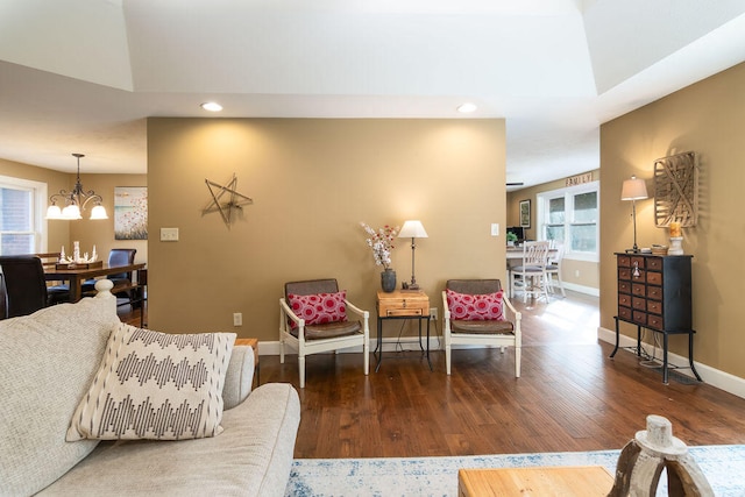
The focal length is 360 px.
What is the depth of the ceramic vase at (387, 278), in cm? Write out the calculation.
Endpoints: (388, 267), (388, 292)
Physical span ~ 23.7 cm
Span in pixels = 292 - 267 = 25 px
Distance from the camera = focal length * physical span / span in pixels = 360 * 23.7 / 25 = 341.3 cm
